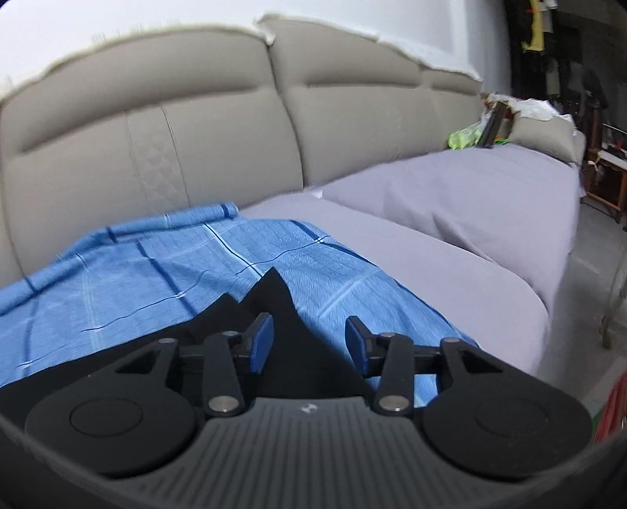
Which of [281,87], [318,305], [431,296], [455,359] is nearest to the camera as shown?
[455,359]

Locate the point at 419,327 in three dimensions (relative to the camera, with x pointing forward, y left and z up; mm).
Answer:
(233, -91, -61)

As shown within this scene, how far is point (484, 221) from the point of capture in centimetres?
43.9

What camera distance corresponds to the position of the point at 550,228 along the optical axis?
42.1 centimetres

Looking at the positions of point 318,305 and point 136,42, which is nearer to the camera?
point 318,305

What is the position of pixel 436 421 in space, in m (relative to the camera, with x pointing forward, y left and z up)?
(0.050, -0.026, -0.034)

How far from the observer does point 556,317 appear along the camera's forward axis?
302 mm

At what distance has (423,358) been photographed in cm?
8.8

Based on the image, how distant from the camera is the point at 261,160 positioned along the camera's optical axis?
0.587m

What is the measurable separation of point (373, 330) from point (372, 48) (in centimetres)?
88.4

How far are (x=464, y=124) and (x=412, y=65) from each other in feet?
1.231

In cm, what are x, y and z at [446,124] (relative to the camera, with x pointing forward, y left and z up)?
(97.7, -52.2, 51.0)

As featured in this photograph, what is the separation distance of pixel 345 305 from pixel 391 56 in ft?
3.015

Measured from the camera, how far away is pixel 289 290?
0.890 feet

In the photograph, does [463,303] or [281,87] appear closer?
[463,303]

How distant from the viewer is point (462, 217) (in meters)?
0.458

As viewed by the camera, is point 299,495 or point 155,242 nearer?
point 299,495

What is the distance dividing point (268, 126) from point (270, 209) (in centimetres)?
21.2

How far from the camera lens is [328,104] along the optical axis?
0.680 metres

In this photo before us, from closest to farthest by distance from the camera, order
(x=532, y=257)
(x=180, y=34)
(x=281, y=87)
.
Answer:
(x=532, y=257)
(x=180, y=34)
(x=281, y=87)

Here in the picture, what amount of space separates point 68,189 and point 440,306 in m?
0.600

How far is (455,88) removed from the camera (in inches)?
41.76

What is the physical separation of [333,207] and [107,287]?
38.9 centimetres
